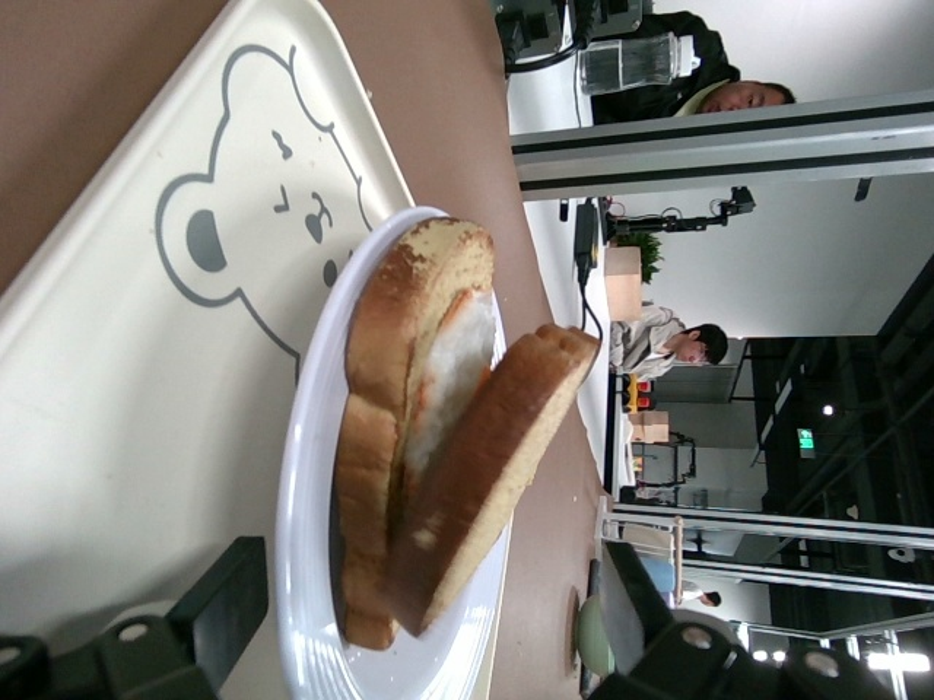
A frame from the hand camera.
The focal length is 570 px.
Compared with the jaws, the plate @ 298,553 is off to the left.
